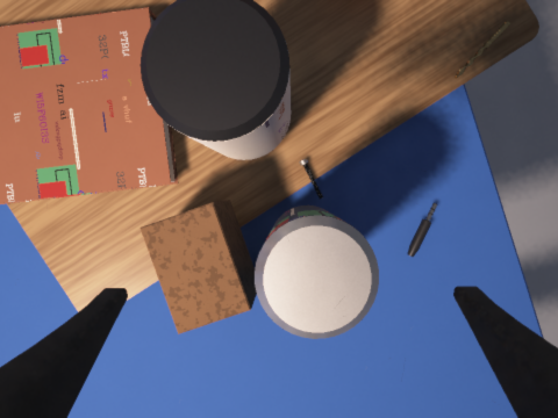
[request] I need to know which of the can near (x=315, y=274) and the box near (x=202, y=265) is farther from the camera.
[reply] the box
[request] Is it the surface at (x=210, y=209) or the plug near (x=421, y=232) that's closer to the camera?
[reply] the surface at (x=210, y=209)
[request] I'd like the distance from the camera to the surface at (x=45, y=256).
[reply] 12.3 inches
